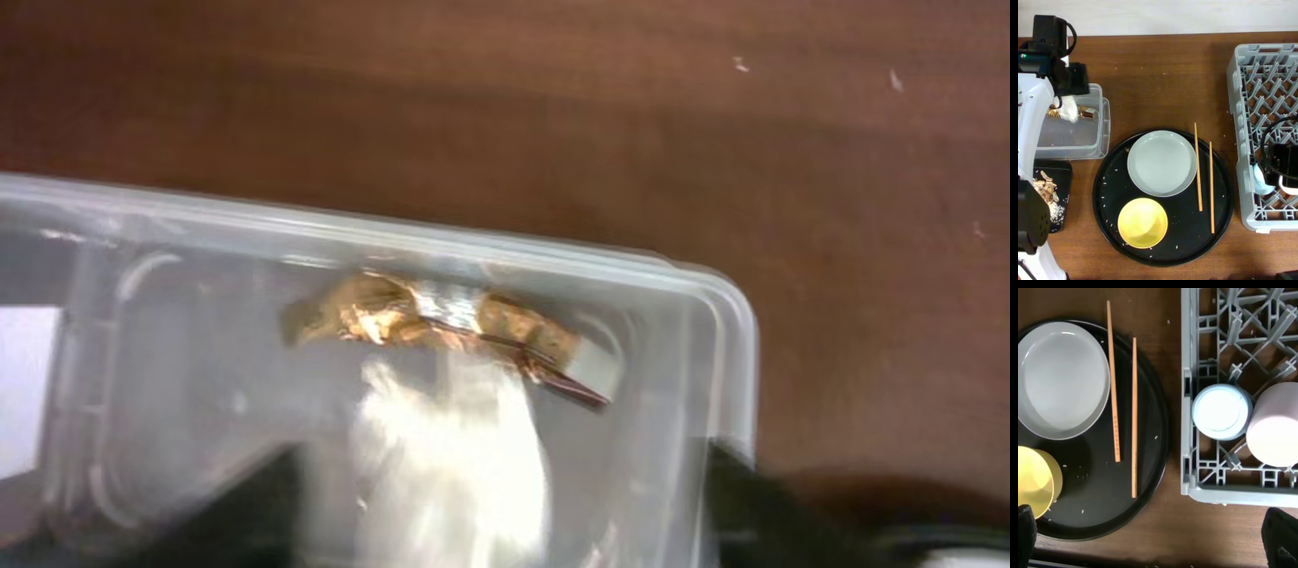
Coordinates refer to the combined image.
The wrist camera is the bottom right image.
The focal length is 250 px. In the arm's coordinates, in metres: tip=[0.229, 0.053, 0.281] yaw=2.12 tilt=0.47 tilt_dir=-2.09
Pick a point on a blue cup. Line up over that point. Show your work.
Blue cup: pixel (1221, 411)
Spot straight below the gripper: (1186, 456)
Offset right in the image ~ 0.036 m
Offset up in the image ~ 0.049 m
Image right, in the arm's axes = (cos(yaw), sin(yaw)) = (cos(2.12), sin(2.12)) = (-0.522, 0.853)
Image up, in the arm's axes = (-sin(yaw), cos(yaw)) = (-0.853, -0.522)
Move = offset right * image right + offset up * image up = 0.036 * (-0.522, 0.853) + 0.049 * (-0.853, -0.522) = (-0.061, 0.005) m
New position = tip + move = (0.229, 0.053) + (-0.061, 0.005) = (0.168, 0.058) m
Length of the move = sqrt((-0.061)**2 + 0.005**2) = 0.061 m
Already lined up (within 0.02 m)? 0.061 >= 0.02, so no
